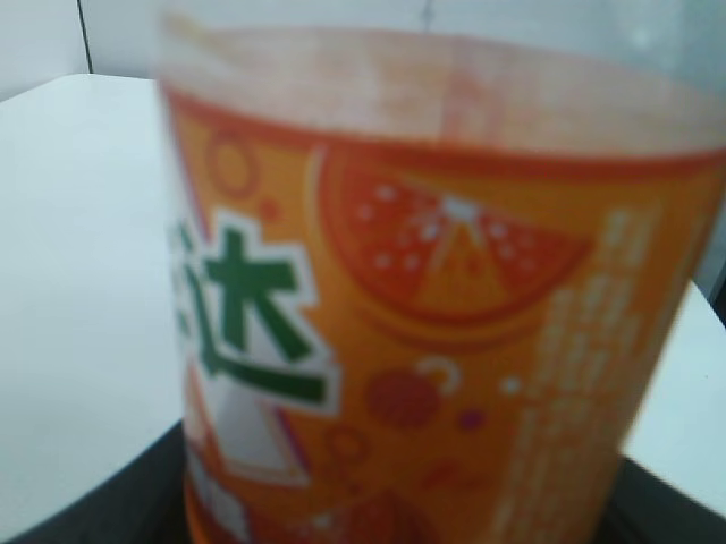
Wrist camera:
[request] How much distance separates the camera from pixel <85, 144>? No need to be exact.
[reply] 0.48 metres
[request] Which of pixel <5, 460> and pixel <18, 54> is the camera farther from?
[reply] Pixel <18, 54>
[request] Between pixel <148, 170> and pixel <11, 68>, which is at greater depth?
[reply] Pixel <11, 68>
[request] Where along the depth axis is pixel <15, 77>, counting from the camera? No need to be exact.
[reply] 0.60 metres
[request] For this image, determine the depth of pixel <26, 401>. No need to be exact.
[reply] 0.24 metres
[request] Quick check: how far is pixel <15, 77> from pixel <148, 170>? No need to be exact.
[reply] 0.27 metres
